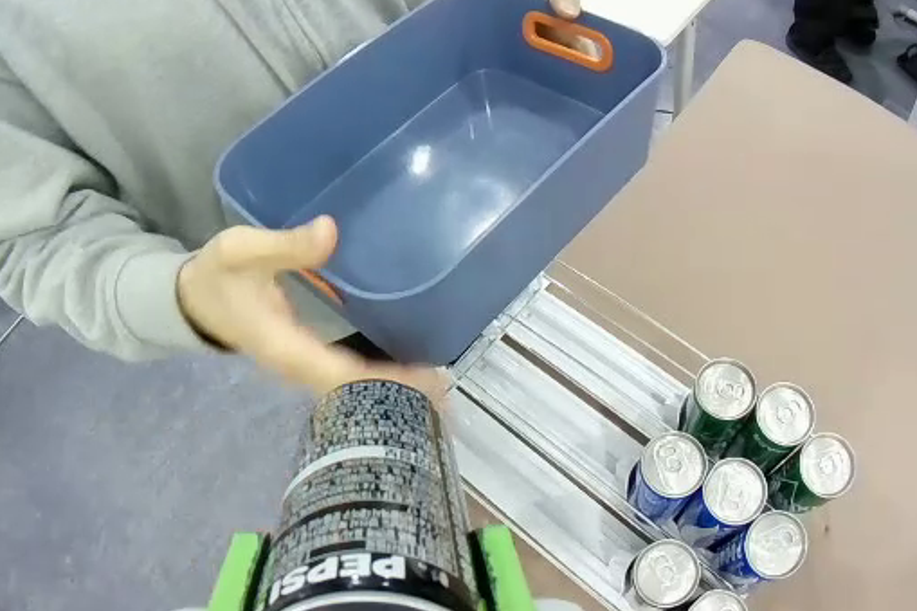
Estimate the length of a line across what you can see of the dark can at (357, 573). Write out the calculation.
True size ≈ 4.1 cm
Endpoints: (258, 587), (470, 558)
Size in the image = √((470 − 258)² + (587 − 558)²) = 214 px
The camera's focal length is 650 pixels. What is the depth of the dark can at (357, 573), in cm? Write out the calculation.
Depth = focal length × true size ÷ size in the image = 650 × 4.1 ÷ 214 = 12.5 cm
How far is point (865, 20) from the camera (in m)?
1.626
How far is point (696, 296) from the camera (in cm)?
63.5
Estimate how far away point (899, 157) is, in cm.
61.5
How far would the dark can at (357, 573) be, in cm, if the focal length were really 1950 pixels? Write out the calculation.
Depth = focal length × true size ÷ size in the image = 1950 × 4.1 ÷ 214 = 37.4 cm
